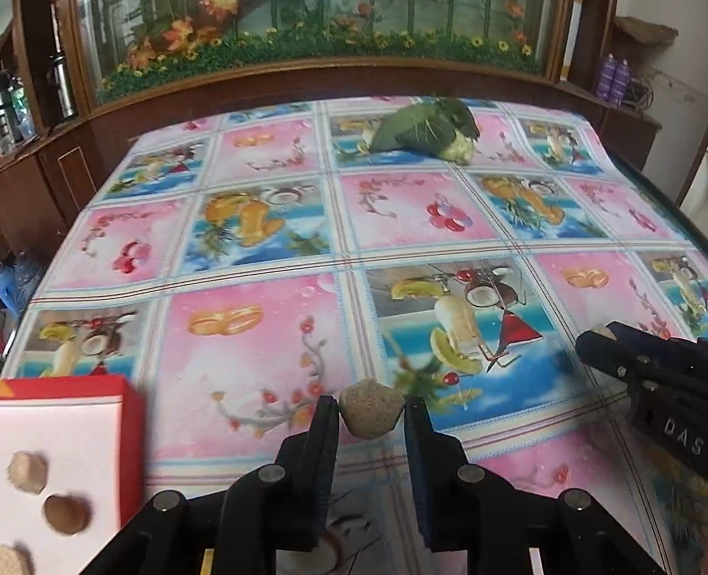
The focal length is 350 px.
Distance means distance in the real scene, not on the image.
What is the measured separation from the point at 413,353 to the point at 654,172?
1.800 meters

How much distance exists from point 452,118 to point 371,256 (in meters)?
0.221

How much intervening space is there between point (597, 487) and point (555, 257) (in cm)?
19.6

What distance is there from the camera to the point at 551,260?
27.1 cm

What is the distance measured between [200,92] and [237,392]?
1.171 m

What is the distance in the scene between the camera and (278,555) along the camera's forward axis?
5.01 inches

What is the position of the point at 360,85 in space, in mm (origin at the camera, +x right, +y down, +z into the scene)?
(14, -689, 1068)

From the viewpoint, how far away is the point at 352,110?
46.1 cm

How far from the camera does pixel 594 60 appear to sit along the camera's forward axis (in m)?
1.042

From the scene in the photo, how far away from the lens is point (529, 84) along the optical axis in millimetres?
1085

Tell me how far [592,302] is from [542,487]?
161 millimetres

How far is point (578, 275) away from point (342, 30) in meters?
1.178

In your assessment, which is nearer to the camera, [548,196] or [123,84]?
[548,196]

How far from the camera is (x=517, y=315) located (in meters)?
0.229

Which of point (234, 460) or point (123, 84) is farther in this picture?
point (123, 84)

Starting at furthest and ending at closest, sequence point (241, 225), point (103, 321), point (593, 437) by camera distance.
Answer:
point (241, 225) > point (103, 321) > point (593, 437)

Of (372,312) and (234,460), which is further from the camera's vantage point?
(372,312)

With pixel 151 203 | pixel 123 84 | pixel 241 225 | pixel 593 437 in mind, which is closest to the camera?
pixel 593 437

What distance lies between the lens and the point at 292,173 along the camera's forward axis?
0.371m

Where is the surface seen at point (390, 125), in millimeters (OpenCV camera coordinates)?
(42, -196, 393)

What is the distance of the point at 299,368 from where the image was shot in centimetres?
20.3

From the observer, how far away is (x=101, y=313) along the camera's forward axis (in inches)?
9.11

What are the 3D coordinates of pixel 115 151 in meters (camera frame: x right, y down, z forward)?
(-0.908, -0.534, 1.058)
